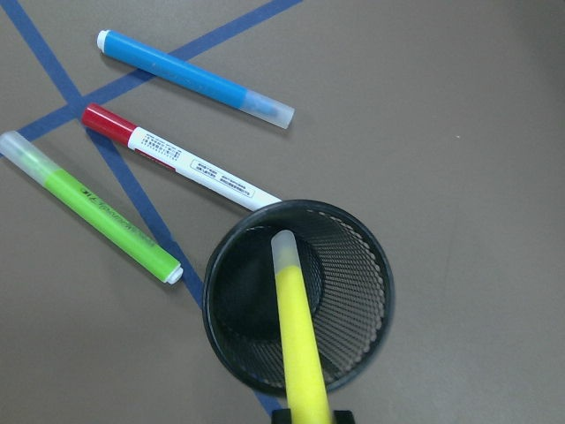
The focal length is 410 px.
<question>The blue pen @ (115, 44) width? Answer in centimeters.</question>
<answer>1.5 cm wide.</answer>
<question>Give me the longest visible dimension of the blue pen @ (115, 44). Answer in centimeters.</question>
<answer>around 13.2 cm</answer>
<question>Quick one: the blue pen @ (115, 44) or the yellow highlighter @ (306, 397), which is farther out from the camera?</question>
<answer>Farther: the blue pen</answer>
